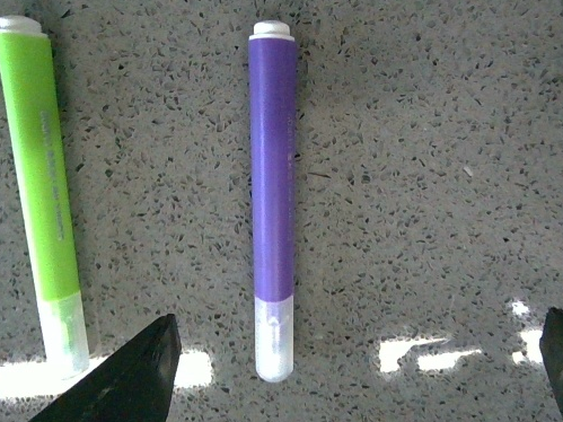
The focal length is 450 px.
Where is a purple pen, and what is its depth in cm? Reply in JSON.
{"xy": [272, 46], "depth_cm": 14.6}
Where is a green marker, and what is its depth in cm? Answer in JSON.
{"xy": [22, 42], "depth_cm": 14.4}
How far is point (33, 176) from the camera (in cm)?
15.5
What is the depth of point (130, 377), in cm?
7.6
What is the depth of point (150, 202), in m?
0.170
